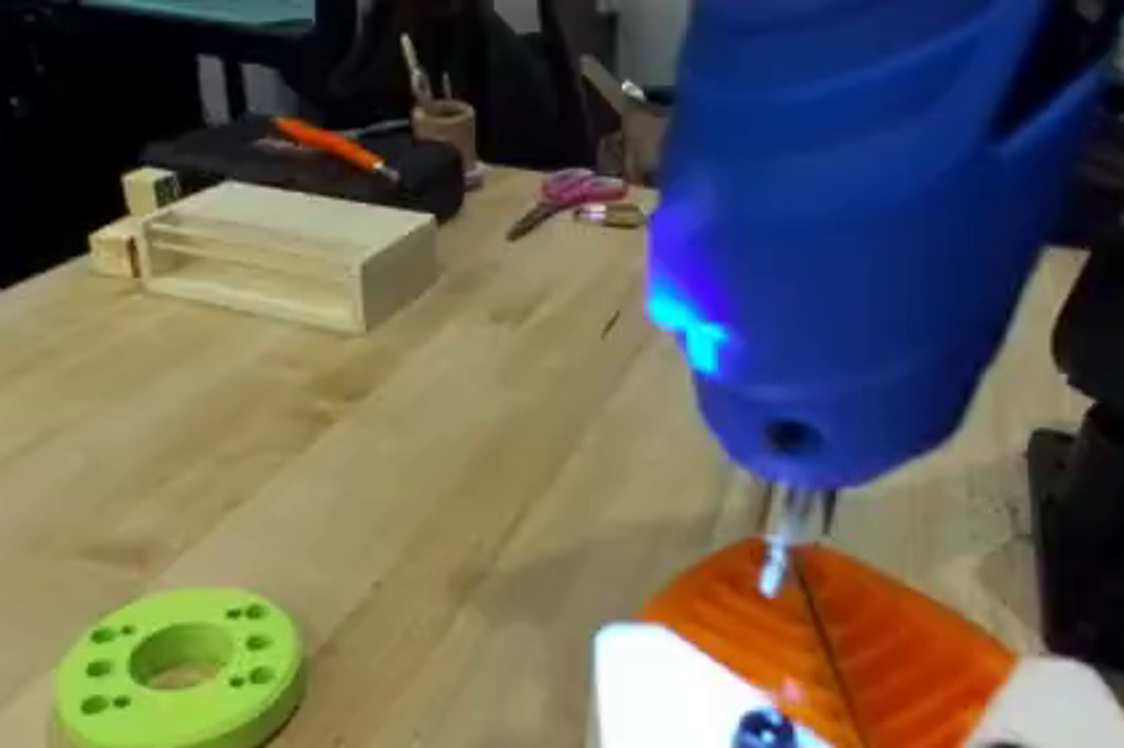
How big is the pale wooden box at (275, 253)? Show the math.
True size ≈ 21.3 cm
Endpoints: (139, 230), (431, 280)
Apparent size = √((431 − 139)² + (280 − 230)²) = 296 px
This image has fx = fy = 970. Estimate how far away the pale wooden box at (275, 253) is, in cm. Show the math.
Depth = focal length × true size / apparent size = 970 × 21.3 / 296 = 69.8 cm
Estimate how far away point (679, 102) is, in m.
0.103
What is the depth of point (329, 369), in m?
0.619
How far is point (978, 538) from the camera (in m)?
0.490
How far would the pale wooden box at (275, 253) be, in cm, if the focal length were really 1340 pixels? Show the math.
Depth = focal length × true size / apparent size = 1340 × 21.3 / 296 = 96.4 cm
